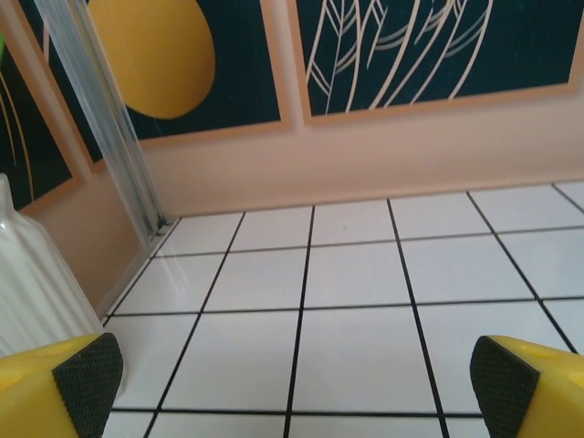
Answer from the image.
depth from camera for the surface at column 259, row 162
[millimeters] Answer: Close to 525 mm.
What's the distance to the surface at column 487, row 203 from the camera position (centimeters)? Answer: Roughly 43.4 cm from the viewpoint.
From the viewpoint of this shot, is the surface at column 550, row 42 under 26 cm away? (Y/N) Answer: N
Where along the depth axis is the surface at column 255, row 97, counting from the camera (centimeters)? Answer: The depth is 47.9 cm.
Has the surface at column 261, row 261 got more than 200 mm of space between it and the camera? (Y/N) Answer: Y
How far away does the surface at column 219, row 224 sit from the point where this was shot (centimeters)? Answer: The surface at column 219, row 224 sits about 50.5 cm away.
